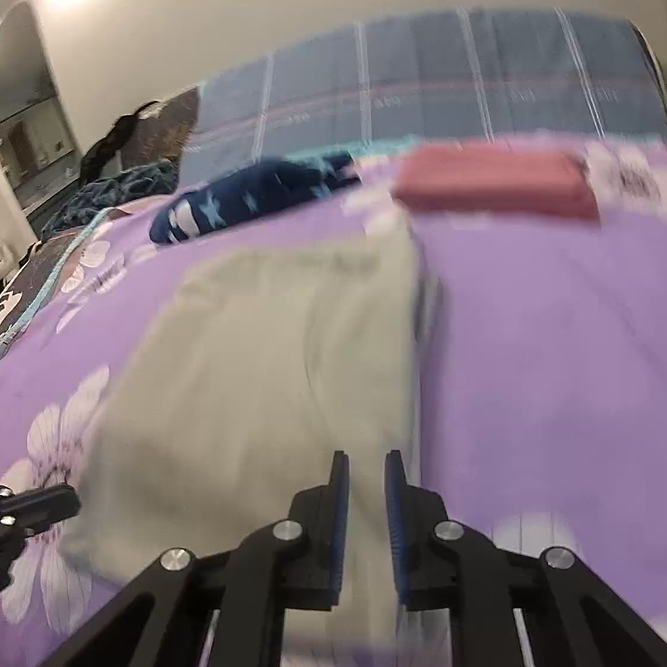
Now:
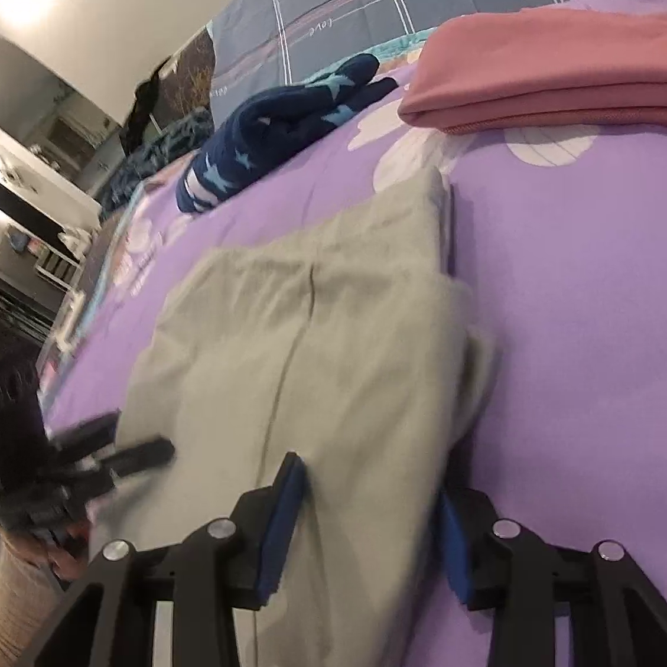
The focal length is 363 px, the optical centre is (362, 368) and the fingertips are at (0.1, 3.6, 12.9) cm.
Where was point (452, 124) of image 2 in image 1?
[417, 205]
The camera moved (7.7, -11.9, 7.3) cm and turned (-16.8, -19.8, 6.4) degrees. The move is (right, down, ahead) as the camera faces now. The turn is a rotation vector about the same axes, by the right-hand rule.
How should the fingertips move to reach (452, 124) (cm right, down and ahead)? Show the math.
Same point in image 1: (417, 205)
Lens distortion: too large to triangulate
Depth ≈ 14.8 cm
Right of the camera ≈ 4.5 cm
Down from the camera ≈ -12.2 cm
From the fingertips = (right, down, depth) − fingertips = (4.5, -12.2, 14.8) − (0.1, 3.6, 12.9) = (4.4, -15.8, 1.9) cm
Between the fingers? no
